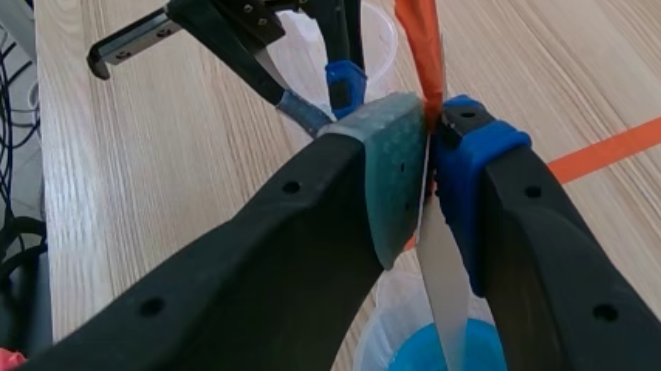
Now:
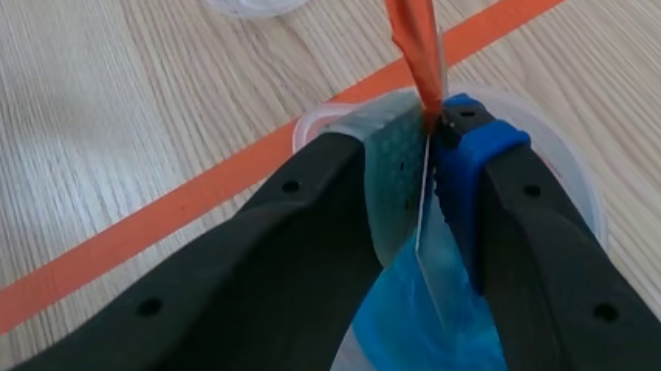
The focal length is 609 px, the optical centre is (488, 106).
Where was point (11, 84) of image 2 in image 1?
[134, 174]
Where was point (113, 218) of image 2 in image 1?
hidden
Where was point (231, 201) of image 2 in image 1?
hidden
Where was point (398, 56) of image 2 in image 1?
hidden
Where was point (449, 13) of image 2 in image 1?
hidden
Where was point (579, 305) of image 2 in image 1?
on the gripper
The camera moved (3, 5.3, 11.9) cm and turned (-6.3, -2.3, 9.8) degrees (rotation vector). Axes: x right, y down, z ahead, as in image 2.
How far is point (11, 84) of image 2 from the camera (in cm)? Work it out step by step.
Same point in image 1: (134, 174)
Lens distortion: too large to triangulate
Depth ≈ 32.0 cm
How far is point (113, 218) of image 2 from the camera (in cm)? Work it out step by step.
Same point in image 1: hidden, so can't triangulate
Depth ≈ 27.3 cm
